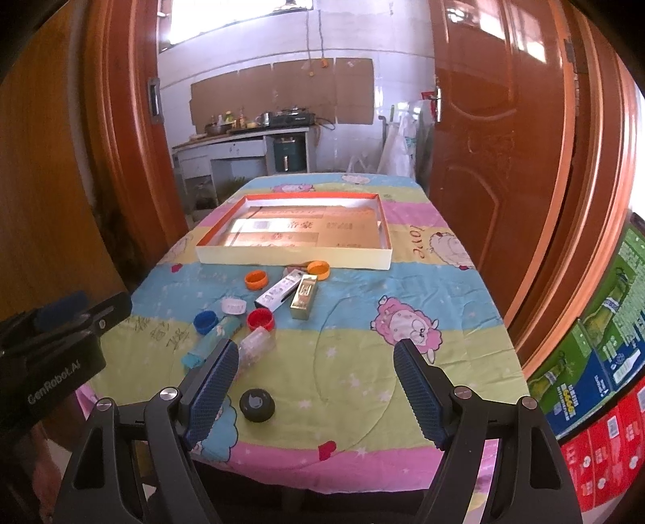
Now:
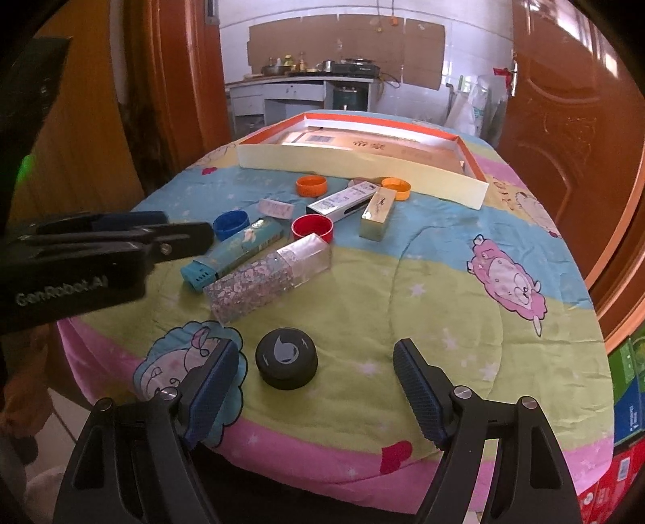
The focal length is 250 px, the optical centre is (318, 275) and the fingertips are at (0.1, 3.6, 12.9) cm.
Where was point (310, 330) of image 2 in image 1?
[268, 387]
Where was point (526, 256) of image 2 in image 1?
[427, 300]
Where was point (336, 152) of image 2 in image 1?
[270, 248]
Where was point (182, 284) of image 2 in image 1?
[183, 369]
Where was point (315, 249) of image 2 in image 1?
[264, 336]
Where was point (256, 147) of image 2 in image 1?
[210, 248]
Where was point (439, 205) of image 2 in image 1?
[354, 275]
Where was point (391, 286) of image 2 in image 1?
[314, 352]
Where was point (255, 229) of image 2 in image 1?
[223, 326]
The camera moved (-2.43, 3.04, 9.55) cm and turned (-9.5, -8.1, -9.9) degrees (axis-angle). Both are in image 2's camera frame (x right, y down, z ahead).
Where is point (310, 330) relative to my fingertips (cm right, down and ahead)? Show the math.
Match in image 1: (268, 387)
Lens distortion: too large to triangulate
Estimated depth ≈ 13.3 cm
Right of the camera = (x - centre x) · depth / focal length = (310 - 318) · 13.3 / 250 = -0.4 cm
Down from the camera = (y - centre y) · depth / focal length = (330 - 275) · 13.3 / 250 = 2.9 cm
Offset = (right, down, depth) - fingertips = (-0.4, 2.9, 13.3) - (0.1, 3.6, 12.9) = (-0.5, -0.7, 0.4) cm
Between the fingers? maybe
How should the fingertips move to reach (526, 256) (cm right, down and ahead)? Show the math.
Match in image 1: (427, 300)
Lens distortion: too large to triangulate
Estimated depth ≈ 17.4 cm
Right of the camera ≈ 19.7 cm
Down from the camera ≈ -1.9 cm
Offset = (right, down, depth) - fingertips = (19.7, -1.9, 17.4) - (0.1, 3.6, 12.9) = (19.6, -5.5, 4.5) cm
Between the fingers? no
